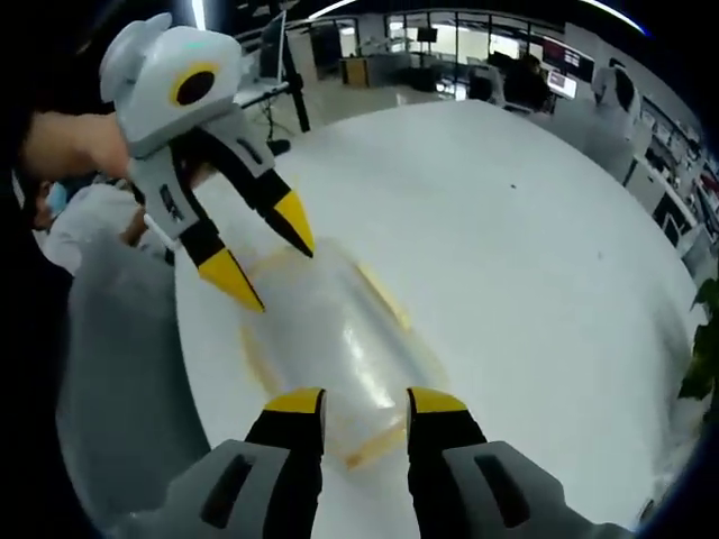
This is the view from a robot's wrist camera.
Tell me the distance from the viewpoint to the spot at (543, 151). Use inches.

The estimated depth of the spot at (543, 151) from the camera is 18.3 inches.

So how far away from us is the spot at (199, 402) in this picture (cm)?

The depth of the spot at (199, 402) is 20.0 centimetres.

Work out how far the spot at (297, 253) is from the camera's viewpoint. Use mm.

The spot at (297, 253) appears at a camera distance of 307 millimetres.

